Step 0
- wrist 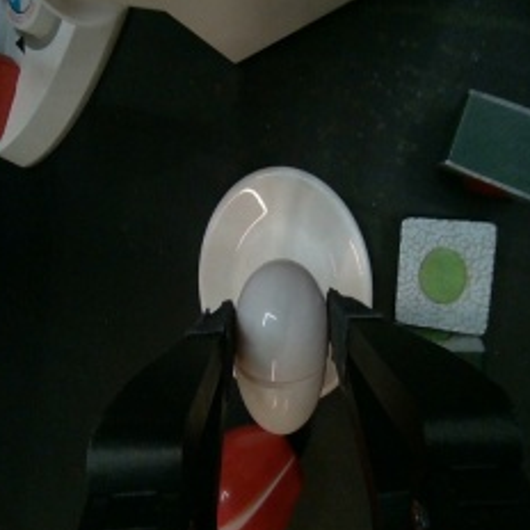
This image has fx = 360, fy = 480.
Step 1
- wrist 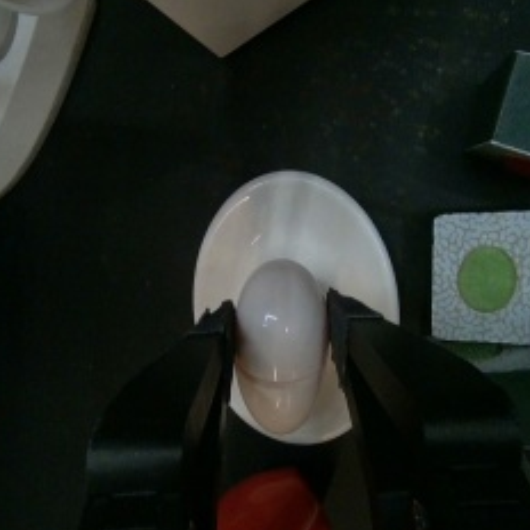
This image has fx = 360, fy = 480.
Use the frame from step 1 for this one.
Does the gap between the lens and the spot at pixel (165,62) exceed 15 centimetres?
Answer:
Yes.
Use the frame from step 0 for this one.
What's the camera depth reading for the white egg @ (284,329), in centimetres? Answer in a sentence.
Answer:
The distance from the camera to the white egg @ (284,329) comes out to 12.5 centimetres.
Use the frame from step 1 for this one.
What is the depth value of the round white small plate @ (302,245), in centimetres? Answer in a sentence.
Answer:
From the lens, the round white small plate @ (302,245) is about 19.0 centimetres away.
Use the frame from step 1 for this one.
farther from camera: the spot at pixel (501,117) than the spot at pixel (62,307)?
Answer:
No.
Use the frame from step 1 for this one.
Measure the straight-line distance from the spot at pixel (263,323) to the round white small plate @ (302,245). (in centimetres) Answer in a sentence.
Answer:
The segment joining the spot at pixel (263,323) and the round white small plate @ (302,245) has a length of 7.1 centimetres.
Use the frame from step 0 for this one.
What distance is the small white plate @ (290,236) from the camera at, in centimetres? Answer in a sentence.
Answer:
The distance between the lens and the small white plate @ (290,236) is 22.1 centimetres.
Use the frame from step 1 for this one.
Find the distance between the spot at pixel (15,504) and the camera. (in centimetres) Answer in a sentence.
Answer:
The spot at pixel (15,504) lies at roughly 32.2 centimetres from the camera.
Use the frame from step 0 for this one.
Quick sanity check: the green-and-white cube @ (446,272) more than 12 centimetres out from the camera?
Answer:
Yes.
